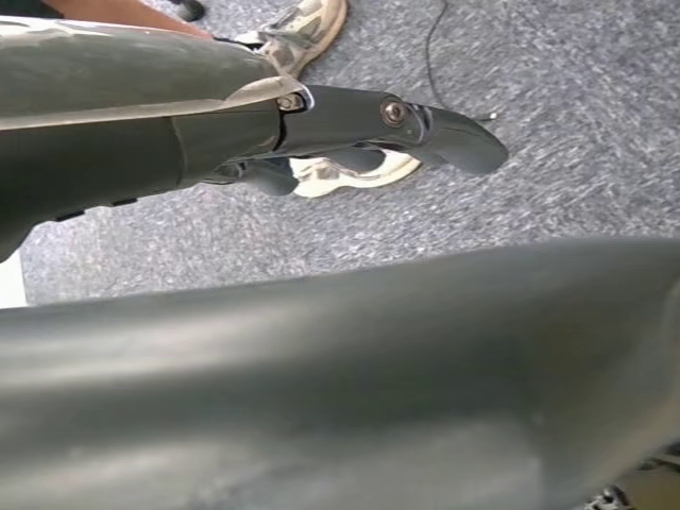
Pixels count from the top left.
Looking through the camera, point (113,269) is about 95.6 cm away.
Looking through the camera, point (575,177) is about 54.6 cm away.
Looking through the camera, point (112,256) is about 95.9 cm away.
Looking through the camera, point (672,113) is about 49.6 cm away.
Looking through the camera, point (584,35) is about 53.1 cm away.
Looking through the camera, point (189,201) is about 84.4 cm away.
